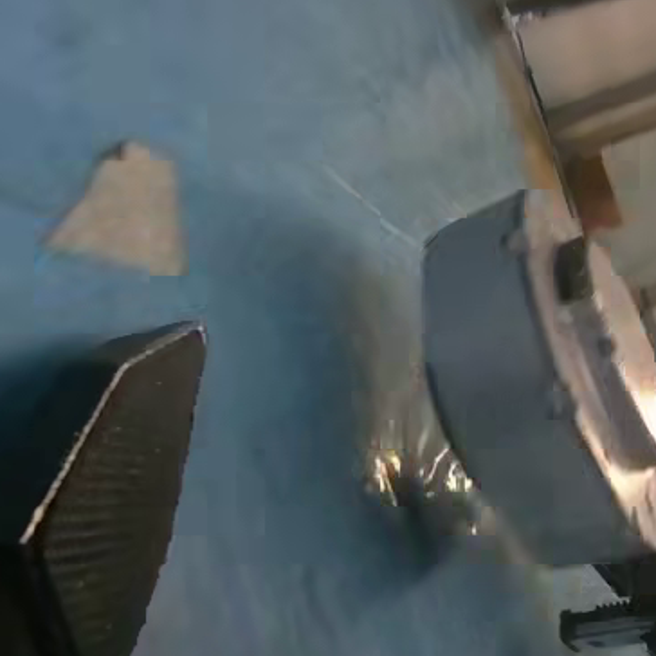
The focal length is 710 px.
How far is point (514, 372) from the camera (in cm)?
14.3
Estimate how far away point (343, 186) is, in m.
0.222
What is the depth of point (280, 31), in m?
0.215
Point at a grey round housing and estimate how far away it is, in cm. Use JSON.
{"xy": [554, 411], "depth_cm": 13.9}
